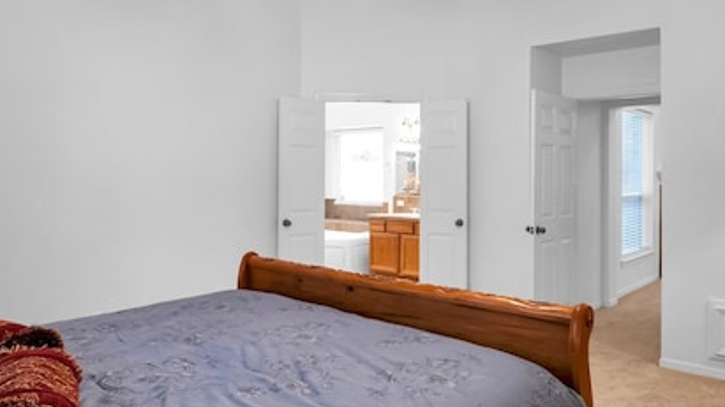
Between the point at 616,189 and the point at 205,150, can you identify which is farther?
the point at 616,189

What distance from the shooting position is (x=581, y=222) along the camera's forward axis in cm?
545

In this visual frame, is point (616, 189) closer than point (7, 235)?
No

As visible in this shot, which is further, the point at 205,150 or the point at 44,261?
the point at 205,150

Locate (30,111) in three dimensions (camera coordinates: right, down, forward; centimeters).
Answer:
(-195, -55, 355)

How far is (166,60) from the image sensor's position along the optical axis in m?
4.20

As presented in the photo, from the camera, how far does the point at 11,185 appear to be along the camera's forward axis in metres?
3.49

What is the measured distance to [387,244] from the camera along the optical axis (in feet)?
22.4

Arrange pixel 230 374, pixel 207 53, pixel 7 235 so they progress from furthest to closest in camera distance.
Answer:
1. pixel 207 53
2. pixel 7 235
3. pixel 230 374

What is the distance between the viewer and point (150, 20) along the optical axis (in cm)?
410

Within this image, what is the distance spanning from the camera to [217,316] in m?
2.42

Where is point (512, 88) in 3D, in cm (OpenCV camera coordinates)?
(122, -93, 469)

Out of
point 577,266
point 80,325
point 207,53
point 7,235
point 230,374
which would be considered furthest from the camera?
point 577,266

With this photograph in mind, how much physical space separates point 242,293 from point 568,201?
328 cm

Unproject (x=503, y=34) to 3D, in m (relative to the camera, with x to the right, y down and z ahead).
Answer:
(1.15, -1.38, 4.70)

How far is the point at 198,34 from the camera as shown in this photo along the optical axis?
4372 millimetres

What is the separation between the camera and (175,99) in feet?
14.0

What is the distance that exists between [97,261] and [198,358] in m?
2.34

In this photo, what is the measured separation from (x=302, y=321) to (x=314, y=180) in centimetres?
279

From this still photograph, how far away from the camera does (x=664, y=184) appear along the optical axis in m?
3.93

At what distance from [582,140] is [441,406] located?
176 inches

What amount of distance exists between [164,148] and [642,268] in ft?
17.6

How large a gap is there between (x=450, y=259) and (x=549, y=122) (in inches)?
55.0
